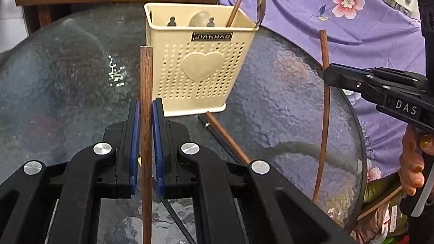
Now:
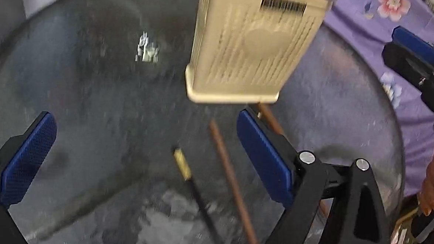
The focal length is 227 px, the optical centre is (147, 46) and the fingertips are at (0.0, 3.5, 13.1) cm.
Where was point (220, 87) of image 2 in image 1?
[171, 104]
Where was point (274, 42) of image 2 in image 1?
[209, 65]
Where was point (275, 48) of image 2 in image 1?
[211, 69]
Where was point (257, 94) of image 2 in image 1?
[205, 106]
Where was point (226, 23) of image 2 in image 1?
[166, 54]
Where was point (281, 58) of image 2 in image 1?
[219, 76]
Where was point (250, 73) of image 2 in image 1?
[194, 90]
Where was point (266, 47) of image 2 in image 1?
[202, 70]
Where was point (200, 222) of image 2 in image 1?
[175, 225]
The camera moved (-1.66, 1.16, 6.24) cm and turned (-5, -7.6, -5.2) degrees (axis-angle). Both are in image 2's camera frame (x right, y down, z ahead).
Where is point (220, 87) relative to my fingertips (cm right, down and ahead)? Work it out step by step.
Match in image 1: (171, 104)
Lens distortion: too large to triangulate
Depth by eye ≈ 26.4 cm
Right of the camera ≈ 8.9 cm
Down from the camera ≈ 5.0 cm
Offset = (right, down, depth) - fingertips = (8.9, 5.0, 26.4) - (0.0, 3.5, 13.1) = (8.9, 1.5, 13.3) cm
Would the fingertips close on that exact spot? no
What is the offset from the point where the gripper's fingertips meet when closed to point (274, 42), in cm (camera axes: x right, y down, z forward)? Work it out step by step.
Match in image 1: (209, 65)
Lens distortion: too large to triangulate
Depth by eye ≈ 21.3 cm
Right of the camera ≈ 13.3 cm
Down from the camera ≈ -0.4 cm
Offset = (right, down, depth) - fingertips = (13.3, -0.4, 21.3) - (0.0, 3.5, 13.1) = (13.3, -3.9, 8.2) cm
Would the fingertips close on that exact spot? no
